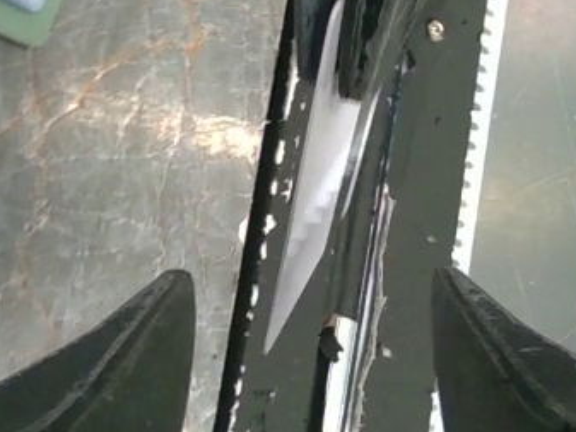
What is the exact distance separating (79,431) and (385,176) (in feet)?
1.00

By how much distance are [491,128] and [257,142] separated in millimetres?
146

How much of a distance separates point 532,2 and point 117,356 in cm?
39.4

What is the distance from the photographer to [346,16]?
0.11m

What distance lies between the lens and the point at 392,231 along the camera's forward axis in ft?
1.23

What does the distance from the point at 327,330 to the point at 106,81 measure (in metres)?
0.15

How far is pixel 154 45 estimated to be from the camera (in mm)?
313

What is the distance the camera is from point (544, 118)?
16.89 inches

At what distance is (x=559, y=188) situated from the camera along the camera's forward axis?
0.44 m

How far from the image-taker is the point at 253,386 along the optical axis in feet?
1.11

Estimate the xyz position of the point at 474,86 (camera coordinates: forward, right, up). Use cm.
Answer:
(39.9, 10.2, 7.1)

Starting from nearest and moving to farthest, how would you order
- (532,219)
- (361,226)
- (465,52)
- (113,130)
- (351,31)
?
(351,31)
(113,130)
(361,226)
(465,52)
(532,219)

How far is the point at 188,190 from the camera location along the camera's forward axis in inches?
12.65

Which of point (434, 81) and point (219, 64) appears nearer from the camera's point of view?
point (219, 64)

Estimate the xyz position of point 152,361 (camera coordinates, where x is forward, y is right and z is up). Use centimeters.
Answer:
(10.6, -1.9, -2.0)

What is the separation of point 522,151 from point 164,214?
0.713ft

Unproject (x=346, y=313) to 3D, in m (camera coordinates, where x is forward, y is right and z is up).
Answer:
(0.361, 0.029, -0.047)

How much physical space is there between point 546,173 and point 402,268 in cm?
12.0

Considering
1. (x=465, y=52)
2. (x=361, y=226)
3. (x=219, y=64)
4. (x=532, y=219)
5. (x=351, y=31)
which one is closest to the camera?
(x=351, y=31)

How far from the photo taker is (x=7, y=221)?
0.29 m

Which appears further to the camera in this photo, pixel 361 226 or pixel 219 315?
pixel 361 226

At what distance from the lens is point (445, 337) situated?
0.397 feet

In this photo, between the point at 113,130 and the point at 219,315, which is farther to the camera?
the point at 219,315
